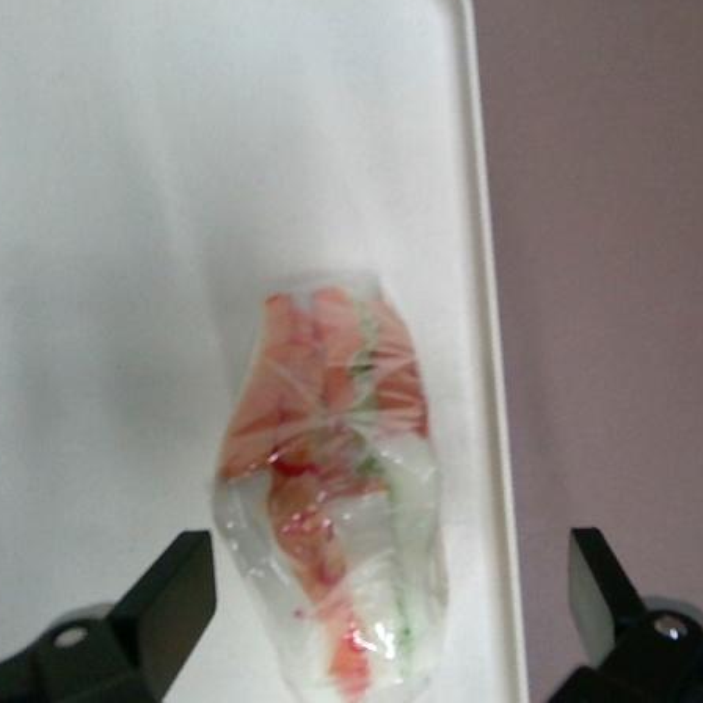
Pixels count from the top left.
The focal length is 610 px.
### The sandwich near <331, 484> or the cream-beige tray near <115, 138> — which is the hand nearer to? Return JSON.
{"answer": "sandwich"}

